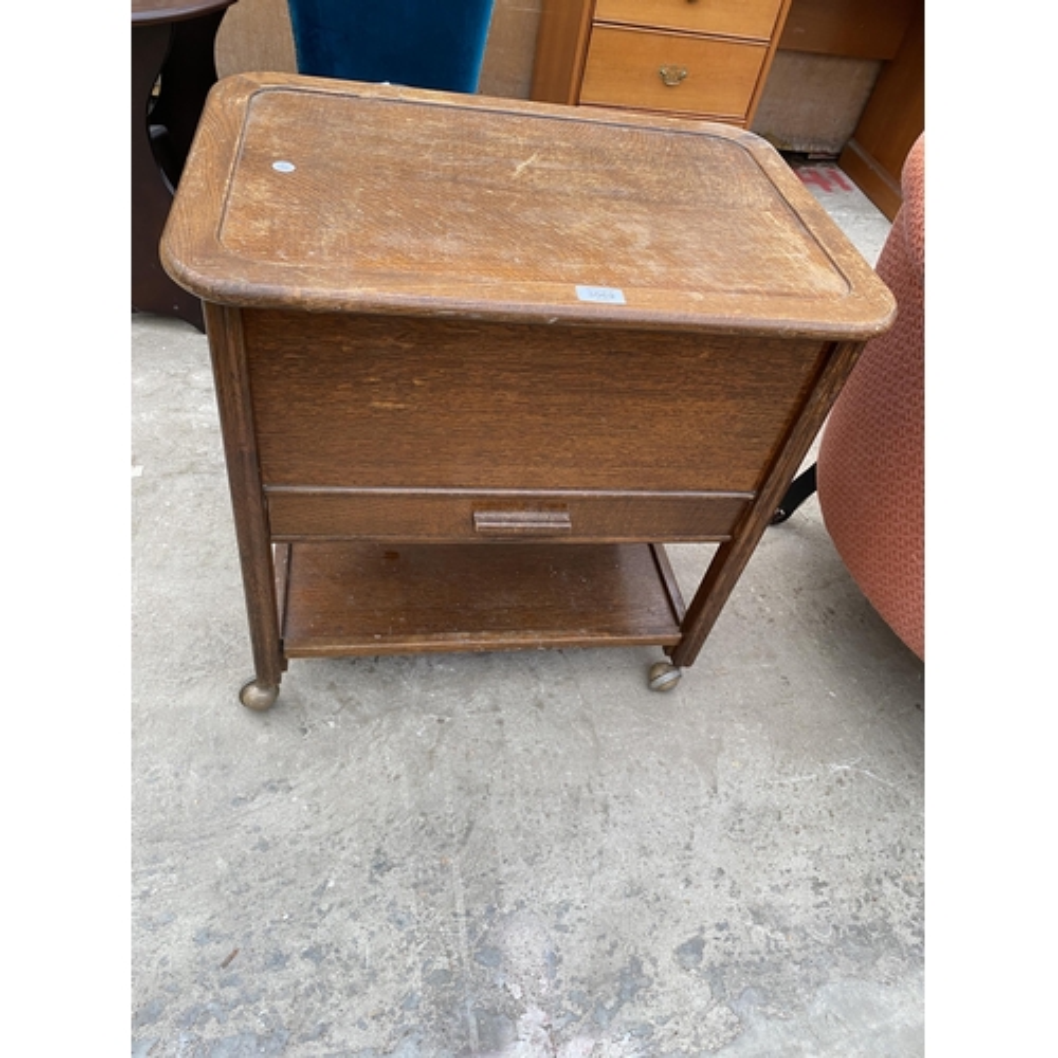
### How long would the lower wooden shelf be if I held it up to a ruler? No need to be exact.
449 mm.

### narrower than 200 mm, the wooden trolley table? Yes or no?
No.

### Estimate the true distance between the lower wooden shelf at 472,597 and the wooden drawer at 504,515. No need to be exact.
241 mm.

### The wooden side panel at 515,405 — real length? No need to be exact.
467 mm.

